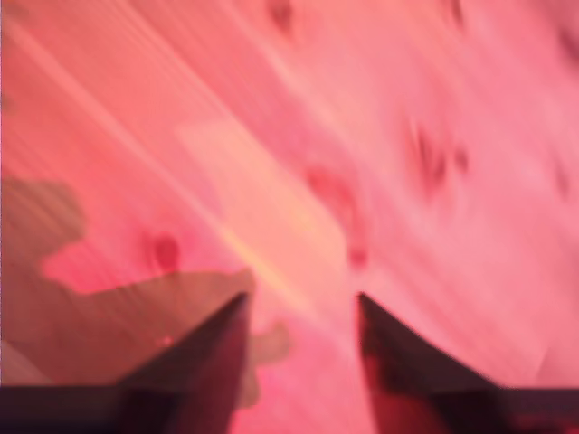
Identify whichever of the point at 376,395 and the point at 367,136 lies farther from the camera.
The point at 367,136 sits farther back.
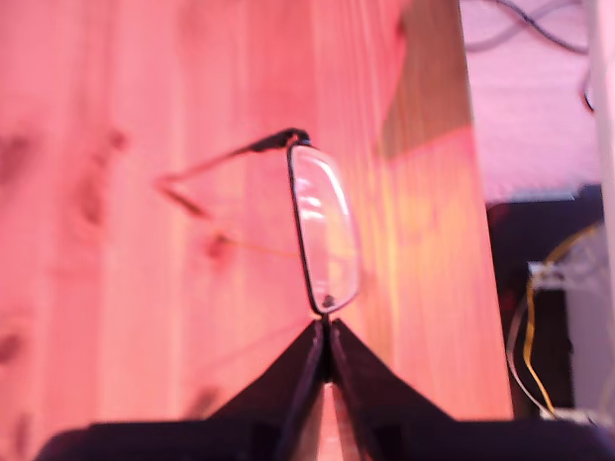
Identify whichever of the point at 546,101 and the point at 251,278 lies farther from the camera.
The point at 546,101 sits farther back.
